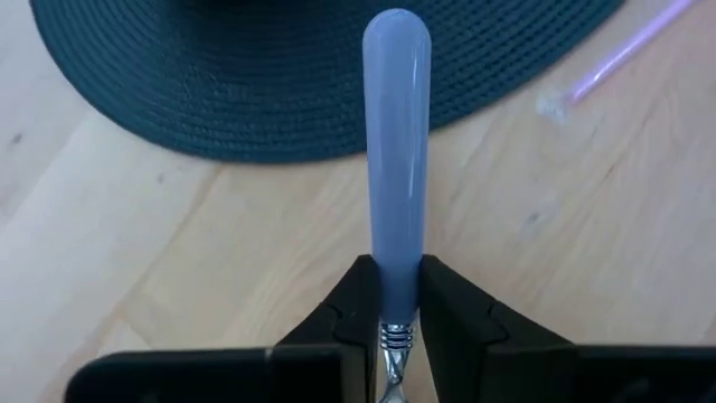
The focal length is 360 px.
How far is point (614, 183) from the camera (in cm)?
13.3
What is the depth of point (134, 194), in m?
0.177
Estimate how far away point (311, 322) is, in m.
0.066
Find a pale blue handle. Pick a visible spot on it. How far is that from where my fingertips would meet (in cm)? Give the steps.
Where the fingertips would meet: at (394, 268), depth ≈ 11.0 cm
Pale blue handle: at (396, 37), depth ≈ 7.8 cm
Forward = object depth - fingertip depth = 7.8 - 11.0 = -3.2 cm
Right of the fingertips ≈ -0.2 cm
Down from the fingertips ≈ -5.5 cm
Total distance = √(forward² + right² + down²) = √((-3.2)² + (-0.2)² + (-5.5)²) = 6.4 cm
